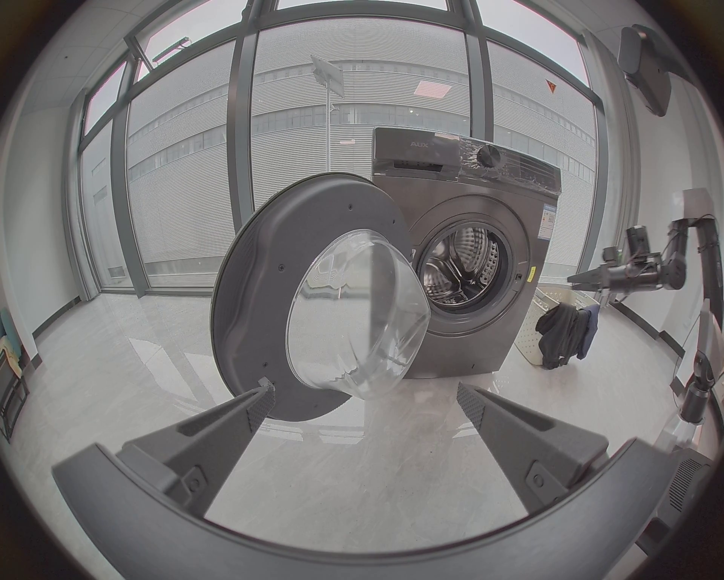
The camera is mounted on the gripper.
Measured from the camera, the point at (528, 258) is 0.507 m away.
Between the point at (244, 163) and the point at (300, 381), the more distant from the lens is the point at (244, 163).
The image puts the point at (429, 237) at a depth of 0.499 m.
